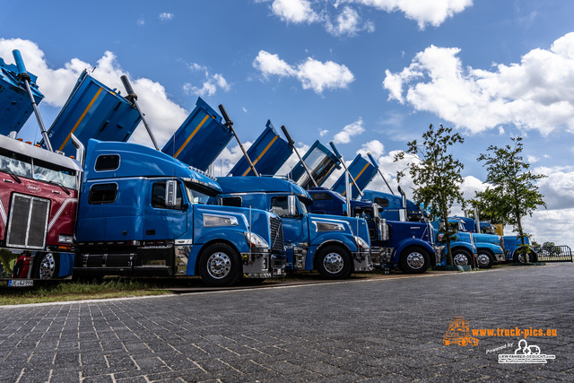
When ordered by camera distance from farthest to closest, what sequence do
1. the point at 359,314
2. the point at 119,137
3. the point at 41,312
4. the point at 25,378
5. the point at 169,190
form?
the point at 119,137, the point at 169,190, the point at 41,312, the point at 359,314, the point at 25,378

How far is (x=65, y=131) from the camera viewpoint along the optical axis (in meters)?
10.4

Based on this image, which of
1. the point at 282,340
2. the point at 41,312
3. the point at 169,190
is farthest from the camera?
the point at 169,190

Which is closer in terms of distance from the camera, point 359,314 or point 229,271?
point 359,314

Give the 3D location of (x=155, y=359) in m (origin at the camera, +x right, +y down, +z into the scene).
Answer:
(-0.86, 1.10, 2.56)

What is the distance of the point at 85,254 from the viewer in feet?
30.5

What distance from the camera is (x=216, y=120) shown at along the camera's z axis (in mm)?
12281

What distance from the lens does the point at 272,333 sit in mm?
3309

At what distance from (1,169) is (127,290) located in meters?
3.37

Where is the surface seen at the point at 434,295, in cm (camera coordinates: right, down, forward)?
(226, 160, 599)

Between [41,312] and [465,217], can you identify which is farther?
[465,217]

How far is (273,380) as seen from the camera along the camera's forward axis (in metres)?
2.07

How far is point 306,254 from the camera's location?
36.3ft

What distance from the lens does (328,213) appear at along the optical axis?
13375 millimetres

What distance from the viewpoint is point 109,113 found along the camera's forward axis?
10.7 meters

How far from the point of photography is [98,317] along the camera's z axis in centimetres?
454

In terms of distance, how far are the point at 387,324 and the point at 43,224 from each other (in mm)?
7371

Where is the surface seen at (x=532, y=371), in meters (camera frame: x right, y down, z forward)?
(1.33, 0.98, 2.12)

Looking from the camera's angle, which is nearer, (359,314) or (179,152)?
(359,314)

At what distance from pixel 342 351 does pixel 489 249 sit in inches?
693

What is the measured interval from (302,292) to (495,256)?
13975mm

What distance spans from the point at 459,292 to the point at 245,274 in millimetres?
4527

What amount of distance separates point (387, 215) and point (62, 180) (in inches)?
484
